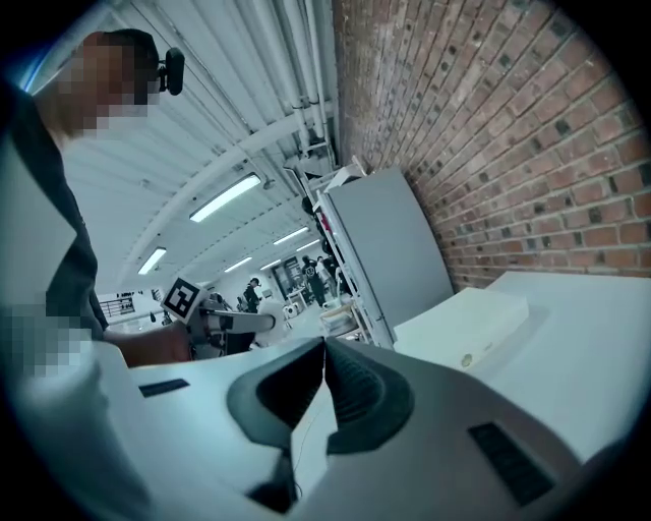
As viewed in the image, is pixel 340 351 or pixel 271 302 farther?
pixel 271 302

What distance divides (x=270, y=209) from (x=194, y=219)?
1826mm

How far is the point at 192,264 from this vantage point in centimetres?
343.8

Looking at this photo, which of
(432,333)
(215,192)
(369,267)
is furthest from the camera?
(215,192)

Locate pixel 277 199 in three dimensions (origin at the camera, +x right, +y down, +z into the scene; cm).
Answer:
(-113.0, -138.7, 315.2)

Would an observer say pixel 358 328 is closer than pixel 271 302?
No

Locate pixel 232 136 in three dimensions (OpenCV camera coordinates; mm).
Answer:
(-1121, -1472, 1313)

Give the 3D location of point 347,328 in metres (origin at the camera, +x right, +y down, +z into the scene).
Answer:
(0.205, 0.702, 1.549)

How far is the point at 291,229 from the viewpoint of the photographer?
366.0 cm

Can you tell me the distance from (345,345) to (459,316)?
1.431 ft

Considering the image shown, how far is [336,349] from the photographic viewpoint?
0.09 m

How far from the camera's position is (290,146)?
6.205 ft

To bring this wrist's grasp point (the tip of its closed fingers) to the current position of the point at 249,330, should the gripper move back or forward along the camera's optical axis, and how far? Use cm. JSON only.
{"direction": "forward", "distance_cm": 11.5}

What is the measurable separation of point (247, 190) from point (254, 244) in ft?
4.98

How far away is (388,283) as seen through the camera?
836mm

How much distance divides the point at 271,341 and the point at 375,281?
2.310 ft

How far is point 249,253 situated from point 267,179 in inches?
86.20

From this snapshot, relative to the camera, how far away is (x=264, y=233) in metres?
3.60

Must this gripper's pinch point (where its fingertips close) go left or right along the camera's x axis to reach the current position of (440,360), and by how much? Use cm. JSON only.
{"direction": "right", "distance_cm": 23.8}

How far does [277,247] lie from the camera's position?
3.68 meters

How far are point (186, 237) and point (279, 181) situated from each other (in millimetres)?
2308

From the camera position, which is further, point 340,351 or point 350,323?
point 350,323

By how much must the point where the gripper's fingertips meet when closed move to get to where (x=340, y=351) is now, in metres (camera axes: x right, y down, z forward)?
(0.014, 0.002, -0.019)

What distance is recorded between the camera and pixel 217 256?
3.54 metres

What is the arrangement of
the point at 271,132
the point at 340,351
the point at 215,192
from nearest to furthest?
the point at 340,351
the point at 271,132
the point at 215,192

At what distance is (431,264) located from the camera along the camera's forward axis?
0.82 metres

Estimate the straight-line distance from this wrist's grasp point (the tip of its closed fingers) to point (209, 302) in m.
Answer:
0.23
